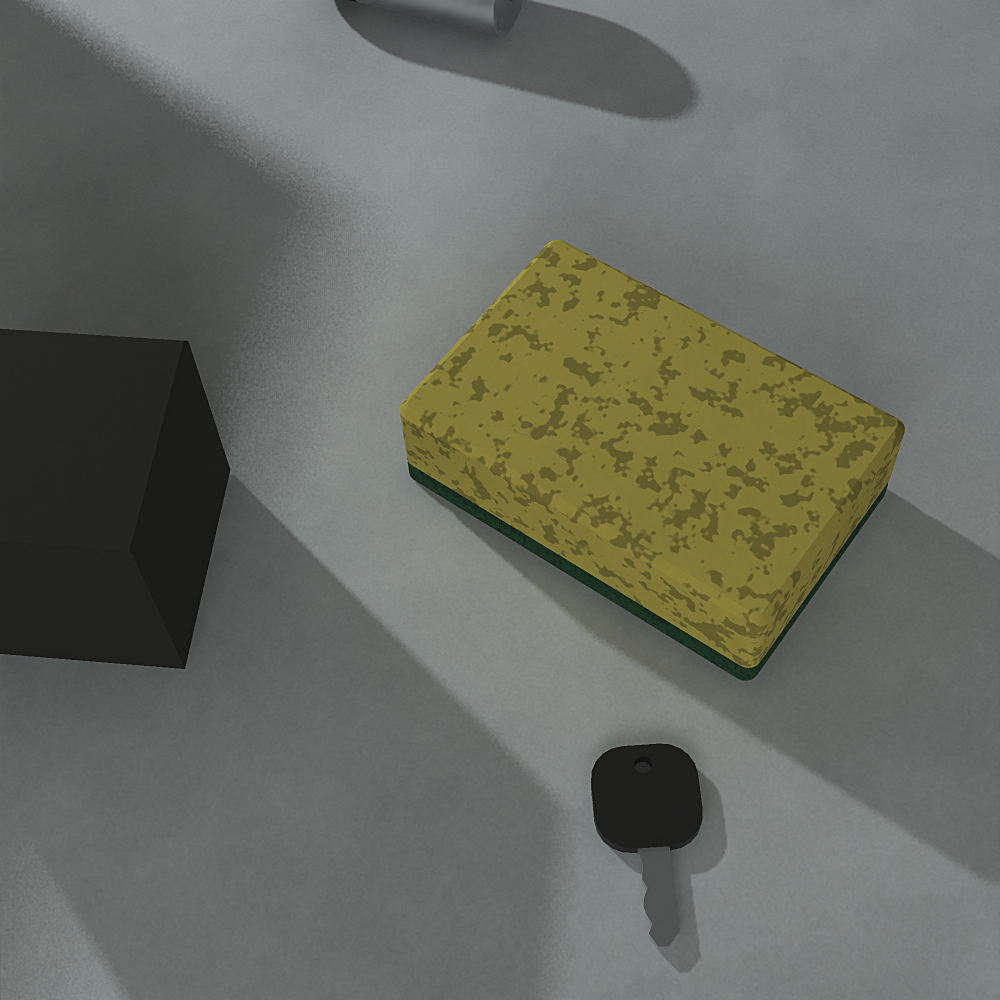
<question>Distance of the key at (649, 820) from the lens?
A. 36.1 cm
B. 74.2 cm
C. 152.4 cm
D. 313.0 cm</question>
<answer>A</answer>
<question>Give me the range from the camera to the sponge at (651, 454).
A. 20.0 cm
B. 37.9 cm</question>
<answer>B</answer>
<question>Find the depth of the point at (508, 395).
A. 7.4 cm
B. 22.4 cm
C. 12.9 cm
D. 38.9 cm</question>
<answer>D</answer>
